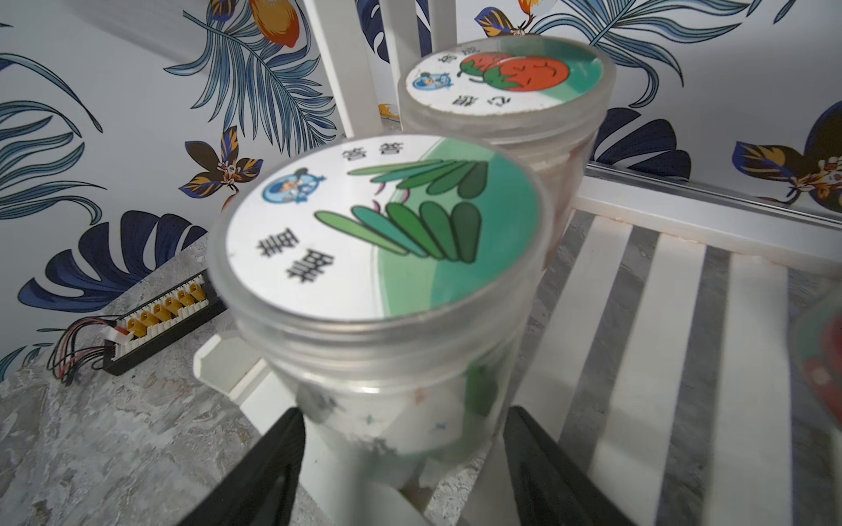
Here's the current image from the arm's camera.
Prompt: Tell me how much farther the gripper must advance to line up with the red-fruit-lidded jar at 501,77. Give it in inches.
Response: Roughly 2.9 inches

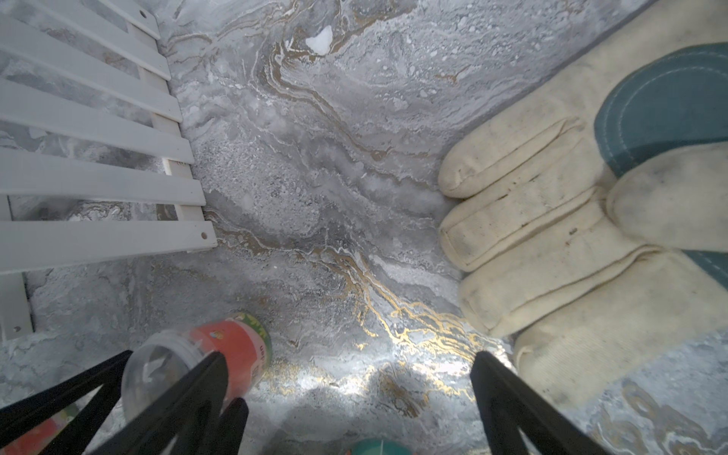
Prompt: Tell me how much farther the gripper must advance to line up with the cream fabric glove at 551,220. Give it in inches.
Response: Roughly 2.5 inches

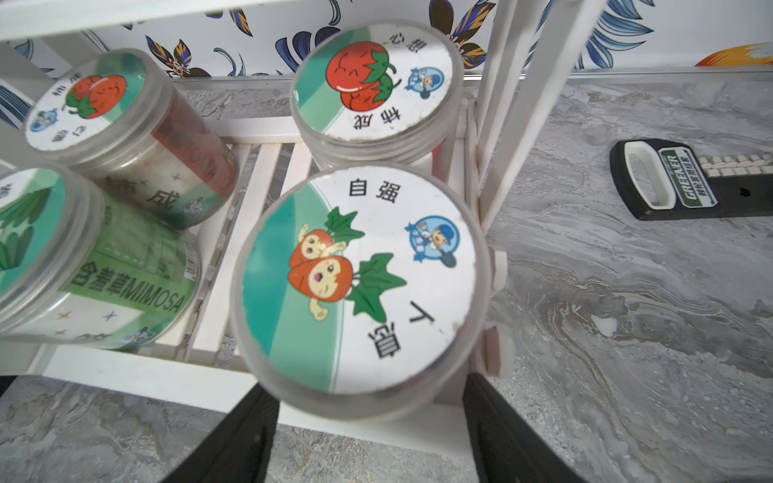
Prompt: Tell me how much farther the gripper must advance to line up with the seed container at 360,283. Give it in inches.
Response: Roughly 0.3 inches

